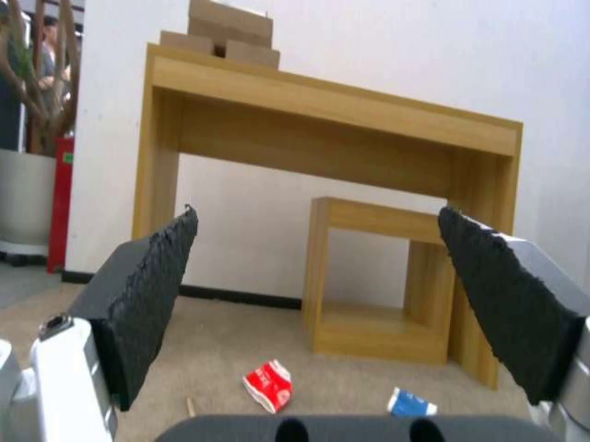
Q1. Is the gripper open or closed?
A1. The gripper is open, with its two dark fingers spread wide apart.

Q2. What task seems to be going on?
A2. Picking up small items from the floor

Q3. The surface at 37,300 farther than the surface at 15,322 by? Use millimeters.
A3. 203

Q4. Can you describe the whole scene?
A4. Two dark gripper fingers frame a view of a wooden desk-like unit standing against a white wall, with an open wooden cube shelf beneath it and brown boxes on top. A red and white item and a blue and white item lie on the tan floor in front. On the left, a plant with thick stems stands in a large pale pot beside something red.

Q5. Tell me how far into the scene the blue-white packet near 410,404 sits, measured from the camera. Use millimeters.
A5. 847

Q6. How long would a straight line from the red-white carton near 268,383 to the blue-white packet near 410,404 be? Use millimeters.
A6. 412

